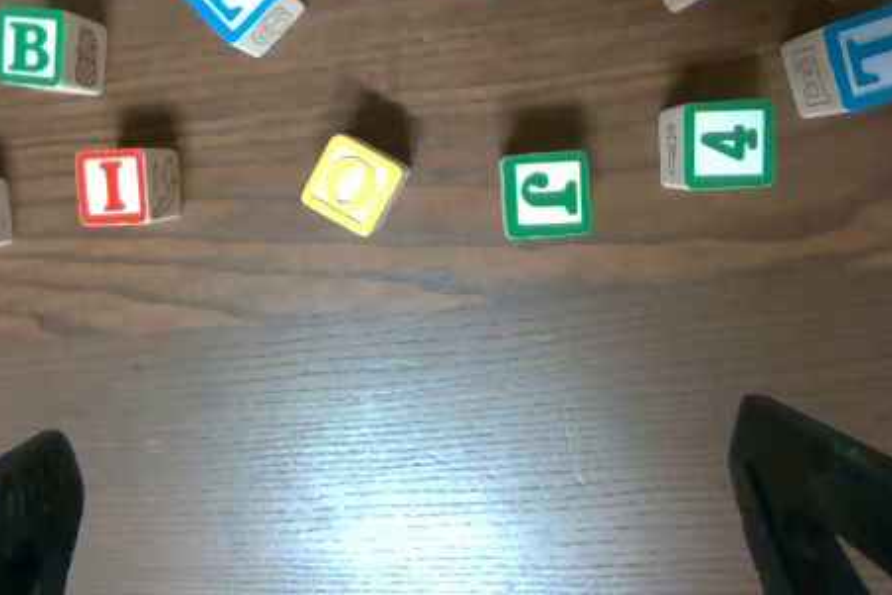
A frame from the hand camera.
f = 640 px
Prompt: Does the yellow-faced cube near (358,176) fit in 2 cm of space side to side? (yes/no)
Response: No.

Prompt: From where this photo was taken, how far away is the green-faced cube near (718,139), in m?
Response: 0.221 m.

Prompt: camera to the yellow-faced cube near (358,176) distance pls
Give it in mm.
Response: Close to 239 mm.

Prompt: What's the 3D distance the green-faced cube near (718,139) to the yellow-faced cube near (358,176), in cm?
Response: About 12.7 cm apart.

